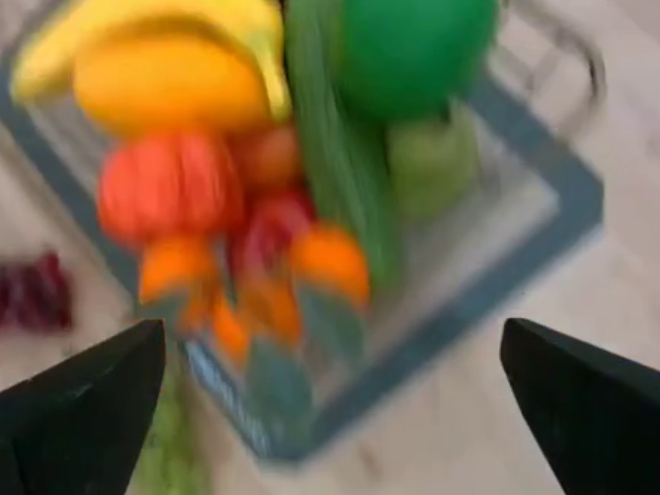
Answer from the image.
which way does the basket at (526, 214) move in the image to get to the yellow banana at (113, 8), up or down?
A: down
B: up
B: up

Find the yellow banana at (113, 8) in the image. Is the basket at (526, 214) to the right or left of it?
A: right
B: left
A: right

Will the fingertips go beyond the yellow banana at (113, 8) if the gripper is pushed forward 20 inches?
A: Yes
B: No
A: Yes

